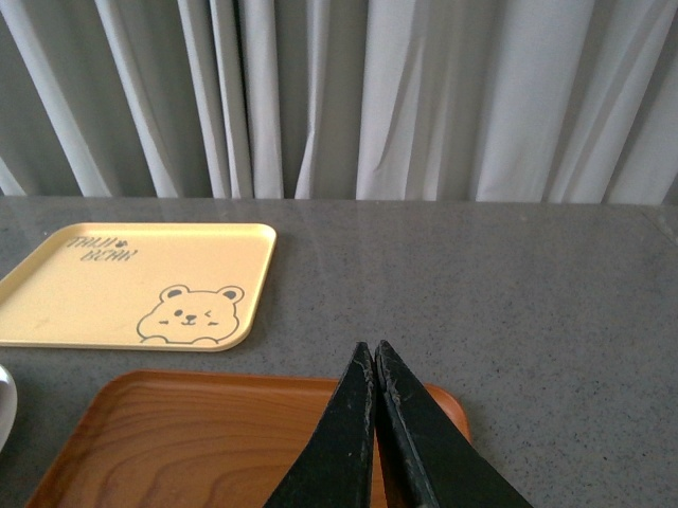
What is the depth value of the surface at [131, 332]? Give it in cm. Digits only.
42.4
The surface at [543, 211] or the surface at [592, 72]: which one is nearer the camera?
surface at [592, 72]
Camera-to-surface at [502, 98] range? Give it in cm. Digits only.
54.1
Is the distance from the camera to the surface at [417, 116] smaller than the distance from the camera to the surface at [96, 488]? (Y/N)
N
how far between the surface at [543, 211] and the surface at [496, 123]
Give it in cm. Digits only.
15.6
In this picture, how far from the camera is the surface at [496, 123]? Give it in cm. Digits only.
56.1
